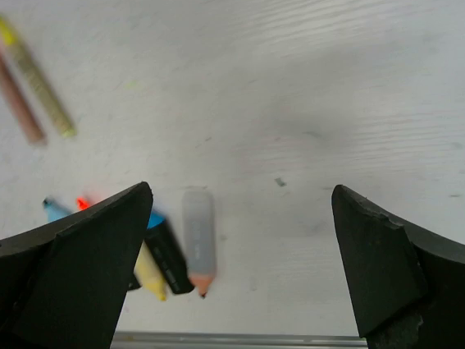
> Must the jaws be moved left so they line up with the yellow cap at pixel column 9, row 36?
Yes.
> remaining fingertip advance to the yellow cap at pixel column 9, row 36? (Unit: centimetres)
Approx. 14.5cm.
